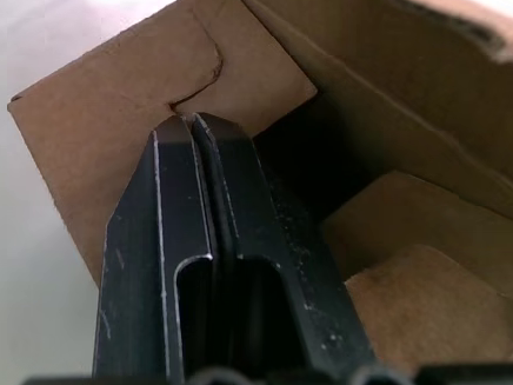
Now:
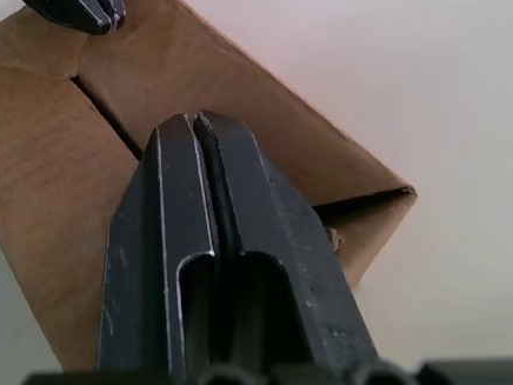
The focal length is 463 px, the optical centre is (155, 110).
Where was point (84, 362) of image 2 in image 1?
on the gripper
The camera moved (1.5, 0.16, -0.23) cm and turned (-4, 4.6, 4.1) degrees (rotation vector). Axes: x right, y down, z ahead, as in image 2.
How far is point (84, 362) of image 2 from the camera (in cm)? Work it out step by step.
Match in image 1: it moves with the camera, so can't triangulate
Depth by eye ≈ 7.9 cm
